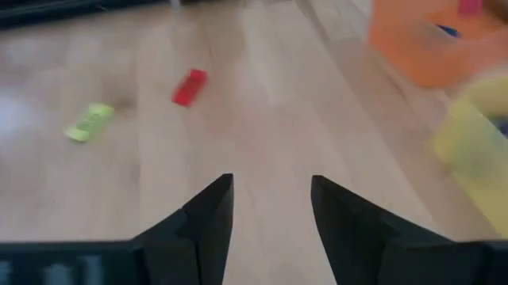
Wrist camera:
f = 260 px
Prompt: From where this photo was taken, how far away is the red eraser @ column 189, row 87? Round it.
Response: 29 centimetres

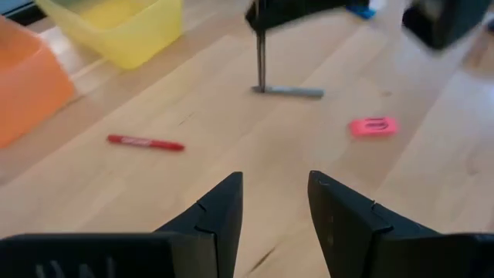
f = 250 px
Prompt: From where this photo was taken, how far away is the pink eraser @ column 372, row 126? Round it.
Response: 29 centimetres

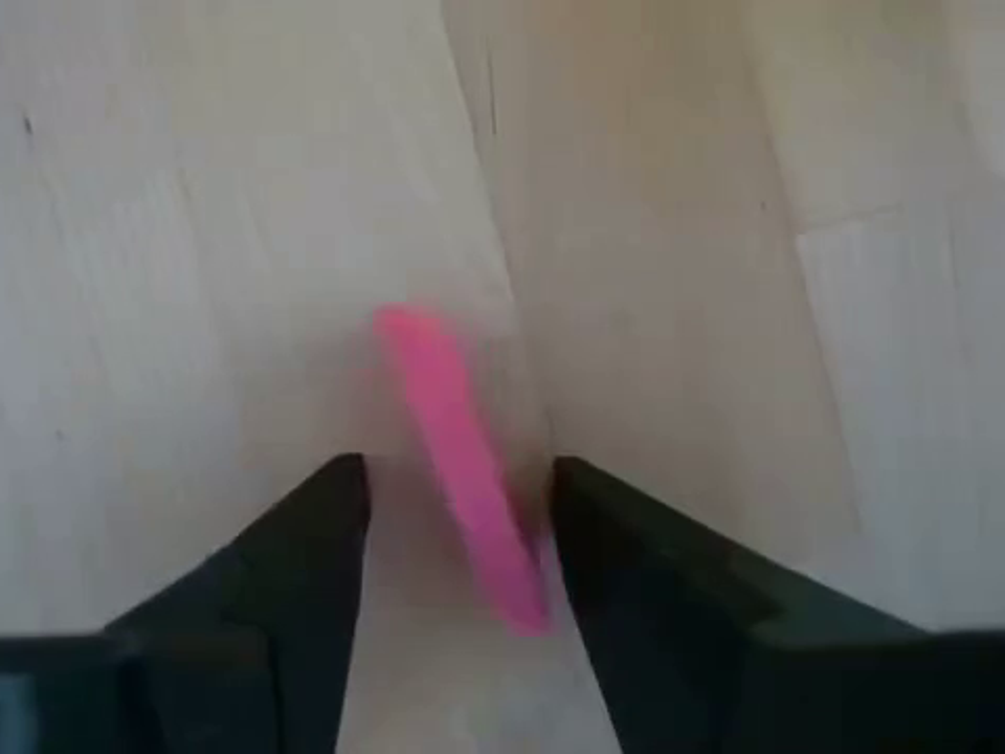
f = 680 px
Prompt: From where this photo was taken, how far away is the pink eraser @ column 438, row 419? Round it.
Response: 10 centimetres

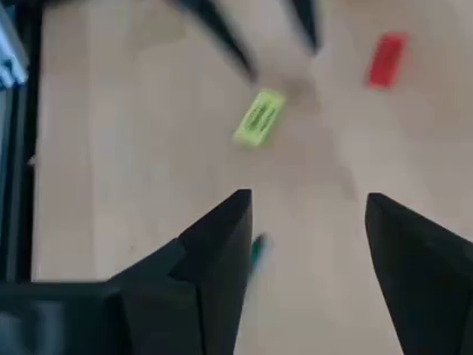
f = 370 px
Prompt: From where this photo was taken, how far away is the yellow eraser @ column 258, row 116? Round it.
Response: 29 centimetres

